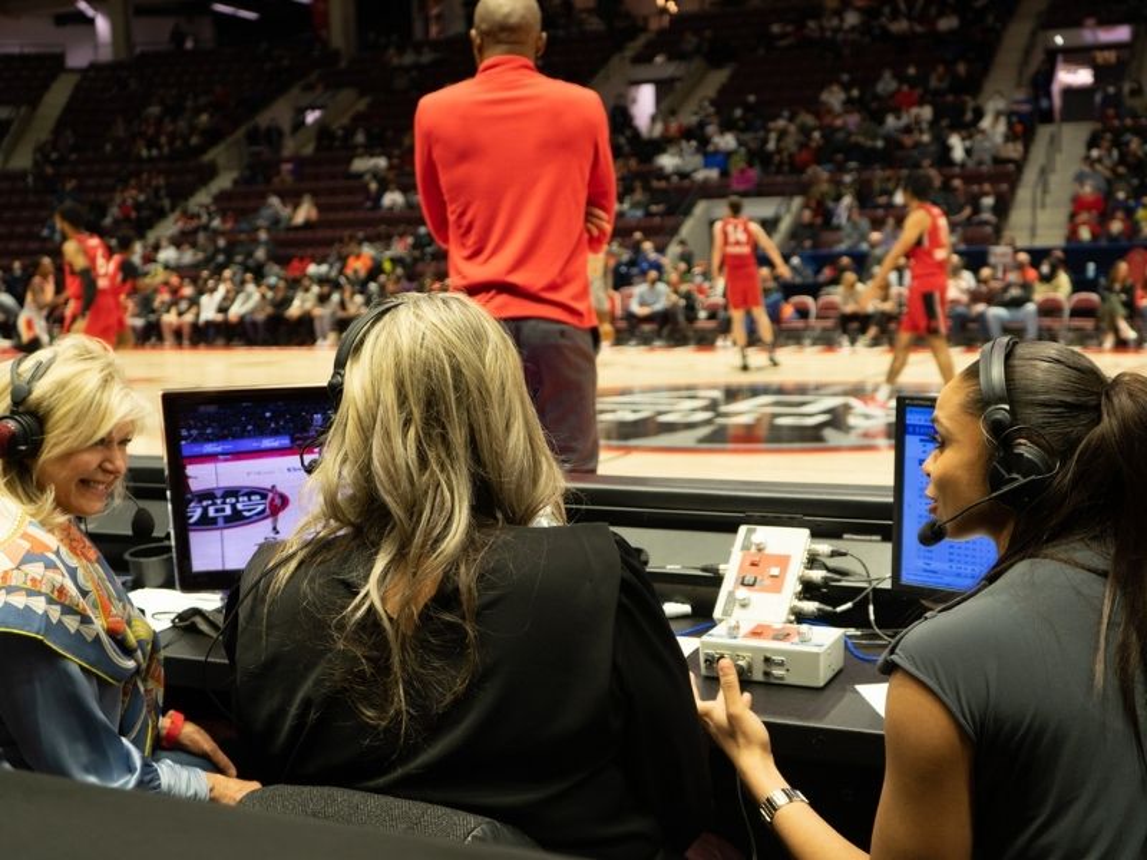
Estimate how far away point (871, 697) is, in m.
2.064
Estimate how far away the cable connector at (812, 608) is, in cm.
237.1
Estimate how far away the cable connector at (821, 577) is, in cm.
241.2
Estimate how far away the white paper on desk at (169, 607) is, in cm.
289.1
